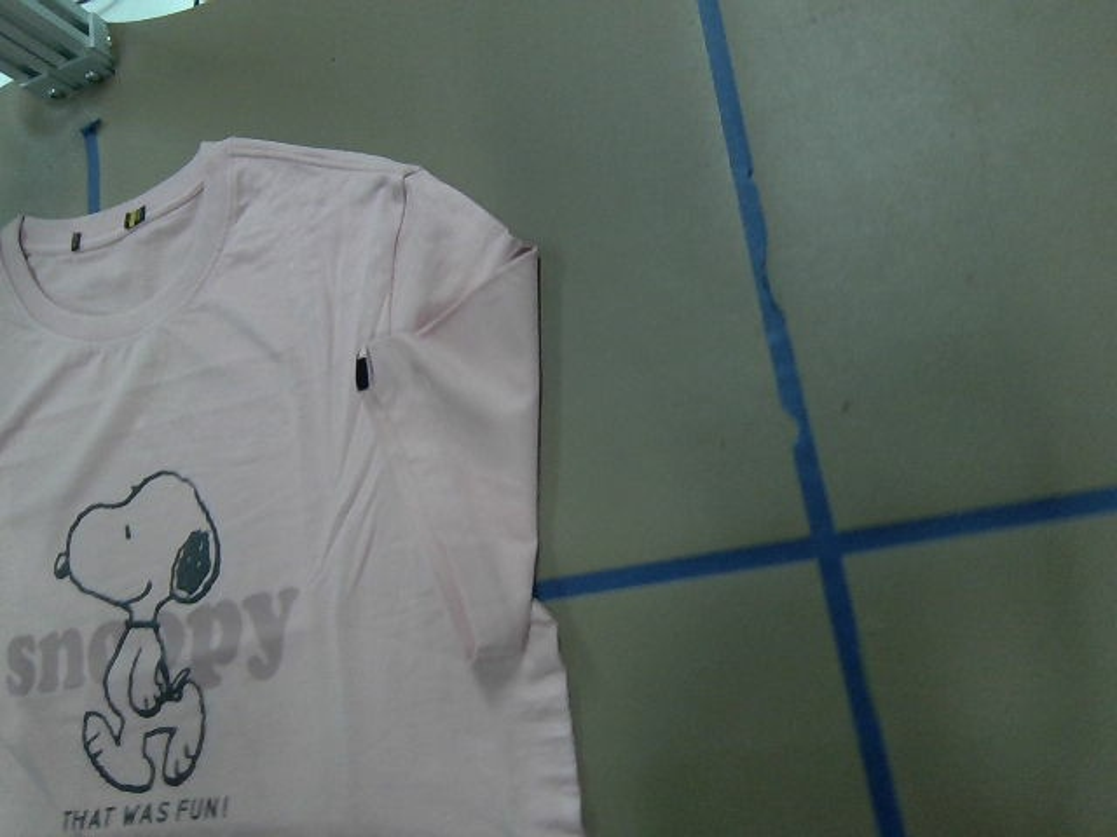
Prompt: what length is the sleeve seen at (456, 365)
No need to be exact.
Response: Around 9 in.

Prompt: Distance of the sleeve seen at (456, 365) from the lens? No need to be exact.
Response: Around 16 in.

